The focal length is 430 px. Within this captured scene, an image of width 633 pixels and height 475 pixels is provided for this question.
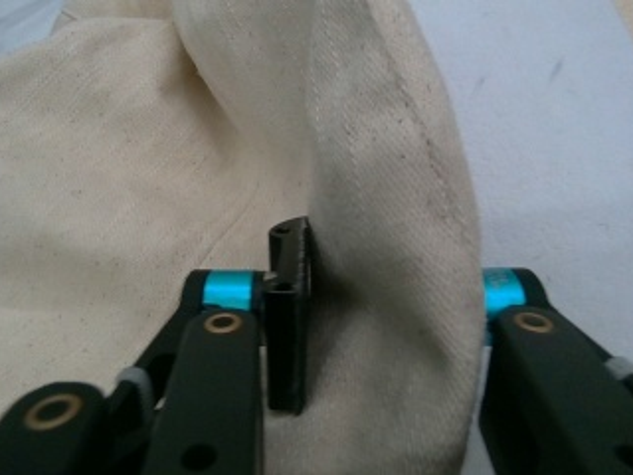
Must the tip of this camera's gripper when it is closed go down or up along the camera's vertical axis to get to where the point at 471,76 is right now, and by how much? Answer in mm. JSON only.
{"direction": "up", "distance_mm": 61}

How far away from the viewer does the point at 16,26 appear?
257 millimetres

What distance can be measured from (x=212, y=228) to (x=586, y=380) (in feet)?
0.34

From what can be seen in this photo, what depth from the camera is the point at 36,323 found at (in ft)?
0.46

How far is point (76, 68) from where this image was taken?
0.476 ft

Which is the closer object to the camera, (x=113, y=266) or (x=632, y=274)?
(x=632, y=274)

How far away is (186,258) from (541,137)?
0.11m

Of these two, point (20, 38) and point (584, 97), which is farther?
point (20, 38)

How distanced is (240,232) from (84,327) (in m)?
0.06

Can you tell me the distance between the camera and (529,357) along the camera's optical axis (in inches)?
2.51

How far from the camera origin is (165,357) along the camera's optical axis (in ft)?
0.23

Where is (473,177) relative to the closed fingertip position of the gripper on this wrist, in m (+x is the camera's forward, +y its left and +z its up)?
(0.017, -0.041, 0.024)

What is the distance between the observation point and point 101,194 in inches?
5.64

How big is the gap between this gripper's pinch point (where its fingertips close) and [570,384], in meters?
0.06

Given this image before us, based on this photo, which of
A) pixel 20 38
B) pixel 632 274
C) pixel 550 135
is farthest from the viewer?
pixel 20 38

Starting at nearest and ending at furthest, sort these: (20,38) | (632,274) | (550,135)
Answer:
(632,274) < (550,135) < (20,38)

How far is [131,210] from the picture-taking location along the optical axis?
0.461 feet

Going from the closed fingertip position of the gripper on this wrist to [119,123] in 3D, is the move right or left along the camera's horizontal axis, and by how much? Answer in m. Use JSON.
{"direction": "left", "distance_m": 0.074}

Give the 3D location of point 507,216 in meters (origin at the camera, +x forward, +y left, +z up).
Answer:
(0.121, -0.053, 0.006)

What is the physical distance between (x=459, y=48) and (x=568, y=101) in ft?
0.14

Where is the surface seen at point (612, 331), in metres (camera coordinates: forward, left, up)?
(0.102, -0.070, -0.022)

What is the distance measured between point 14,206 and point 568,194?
0.570 feet

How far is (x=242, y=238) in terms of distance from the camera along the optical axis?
0.424 ft

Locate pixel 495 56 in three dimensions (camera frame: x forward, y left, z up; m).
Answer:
(0.147, -0.061, 0.061)

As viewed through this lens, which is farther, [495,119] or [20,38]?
[20,38]

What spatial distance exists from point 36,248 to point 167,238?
0.165 feet

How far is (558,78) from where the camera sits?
136mm
